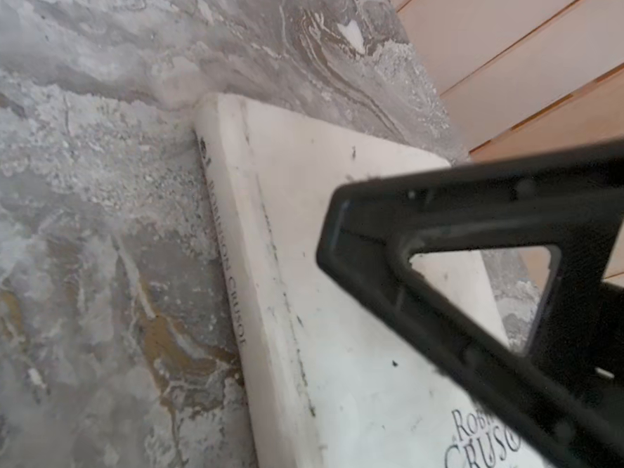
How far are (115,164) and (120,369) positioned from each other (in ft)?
0.177

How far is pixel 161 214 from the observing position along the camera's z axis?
5.40 inches

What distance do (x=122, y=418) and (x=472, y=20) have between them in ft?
1.205

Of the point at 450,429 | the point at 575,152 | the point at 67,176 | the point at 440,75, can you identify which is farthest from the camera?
the point at 440,75

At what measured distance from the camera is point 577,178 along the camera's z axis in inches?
2.99

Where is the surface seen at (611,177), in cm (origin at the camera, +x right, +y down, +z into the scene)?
(4.4, -0.7, 7.4)

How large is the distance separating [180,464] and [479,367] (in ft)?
0.260

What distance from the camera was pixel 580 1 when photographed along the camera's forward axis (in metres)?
0.345

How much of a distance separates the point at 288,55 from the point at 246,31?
2.3 centimetres

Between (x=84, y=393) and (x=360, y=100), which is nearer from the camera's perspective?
(x=84, y=393)

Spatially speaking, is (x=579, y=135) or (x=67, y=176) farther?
(x=579, y=135)

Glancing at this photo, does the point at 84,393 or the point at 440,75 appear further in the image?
the point at 440,75

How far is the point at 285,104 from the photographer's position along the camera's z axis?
0.656 ft

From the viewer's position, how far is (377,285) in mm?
84

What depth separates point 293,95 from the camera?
8.12 inches

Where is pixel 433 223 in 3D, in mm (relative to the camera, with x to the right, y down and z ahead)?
(20, -1, 82)

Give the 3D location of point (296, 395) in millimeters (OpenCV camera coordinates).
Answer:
(-5, 42, 127)

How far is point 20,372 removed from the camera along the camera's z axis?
9.6cm

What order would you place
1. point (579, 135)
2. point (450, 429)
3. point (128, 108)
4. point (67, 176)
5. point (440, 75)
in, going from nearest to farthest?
point (67, 176), point (128, 108), point (450, 429), point (579, 135), point (440, 75)

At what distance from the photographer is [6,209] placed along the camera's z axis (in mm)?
107

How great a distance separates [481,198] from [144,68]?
116mm

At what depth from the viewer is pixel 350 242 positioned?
0.285ft
